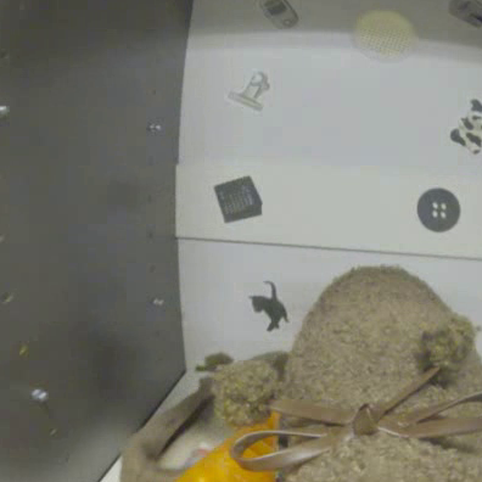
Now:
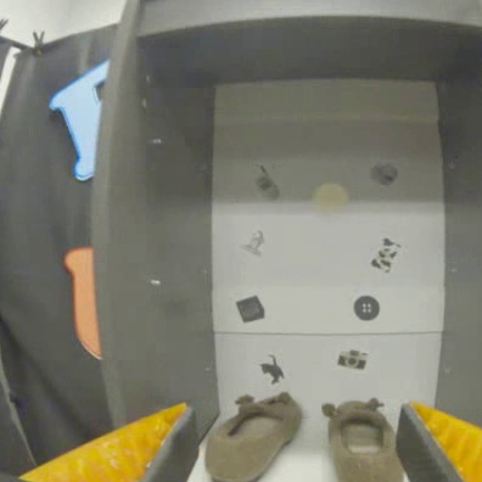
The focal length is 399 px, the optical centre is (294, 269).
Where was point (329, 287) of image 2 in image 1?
[377, 171]
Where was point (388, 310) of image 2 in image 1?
[473, 219]
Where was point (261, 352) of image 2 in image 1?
[252, 275]
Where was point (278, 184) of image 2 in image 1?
[297, 7]
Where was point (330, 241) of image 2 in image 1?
[383, 94]
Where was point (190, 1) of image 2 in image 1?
out of view
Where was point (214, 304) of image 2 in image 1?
[180, 190]
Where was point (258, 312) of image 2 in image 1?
[251, 205]
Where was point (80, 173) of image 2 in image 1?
hidden
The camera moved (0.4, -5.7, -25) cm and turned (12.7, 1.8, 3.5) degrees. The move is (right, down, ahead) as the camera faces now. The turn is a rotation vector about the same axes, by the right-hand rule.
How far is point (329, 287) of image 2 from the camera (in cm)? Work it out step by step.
Same point in image 1: (377, 171)
Lens distortion: too large to triangulate
Estimated depth ≈ 58.9 cm
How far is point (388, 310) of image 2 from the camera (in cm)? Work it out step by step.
Same point in image 1: (473, 219)
Lens distortion: too large to triangulate
Estimated depth ≈ 58.1 cm
